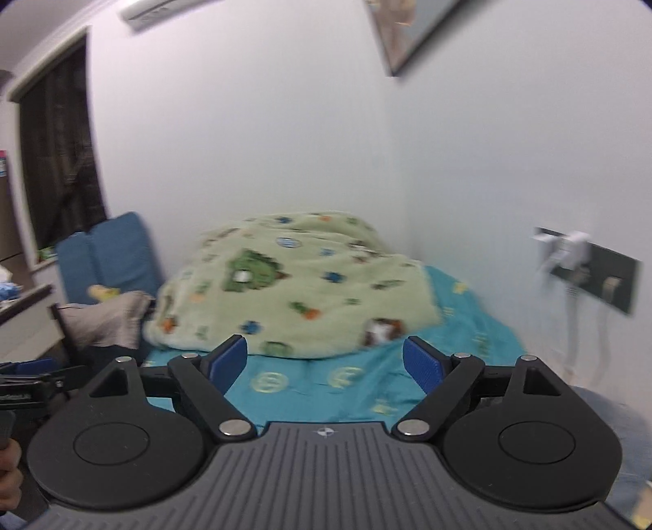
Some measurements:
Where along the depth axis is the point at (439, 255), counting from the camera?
105.4 cm.
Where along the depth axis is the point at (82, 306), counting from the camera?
110.1 cm.
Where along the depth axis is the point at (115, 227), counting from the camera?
121.8 cm.
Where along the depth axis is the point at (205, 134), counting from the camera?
121.8 cm.
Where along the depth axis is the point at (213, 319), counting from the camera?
79.5 cm.
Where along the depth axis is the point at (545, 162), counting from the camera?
40.2 cm.
